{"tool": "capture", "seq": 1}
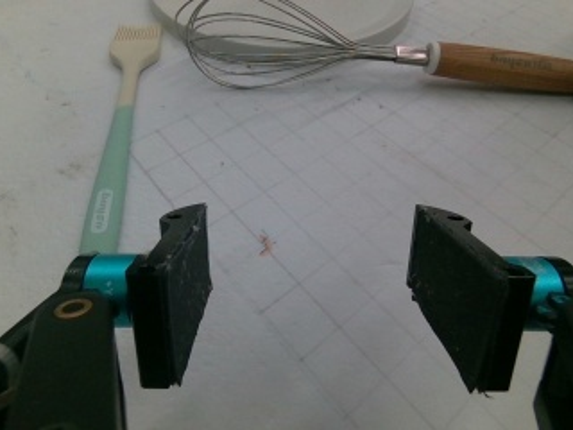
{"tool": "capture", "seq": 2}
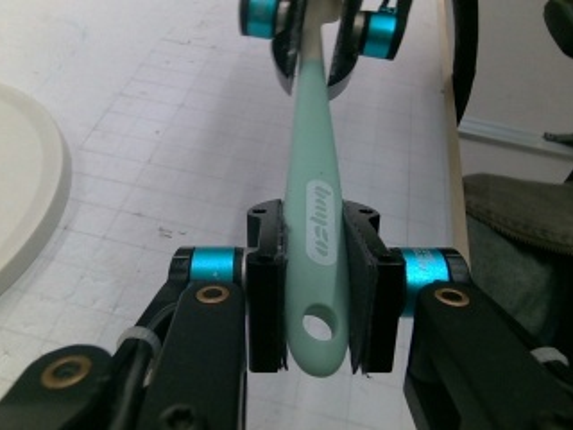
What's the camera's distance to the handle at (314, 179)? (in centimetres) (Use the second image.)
approximately 9.8 cm
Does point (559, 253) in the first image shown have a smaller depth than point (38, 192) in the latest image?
yes
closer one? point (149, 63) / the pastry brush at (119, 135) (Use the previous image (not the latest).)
the pastry brush at (119, 135)
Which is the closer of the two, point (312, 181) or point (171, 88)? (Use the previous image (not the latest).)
point (312, 181)
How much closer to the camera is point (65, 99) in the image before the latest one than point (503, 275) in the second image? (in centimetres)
9.3 cm
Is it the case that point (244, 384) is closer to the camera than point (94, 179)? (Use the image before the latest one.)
yes
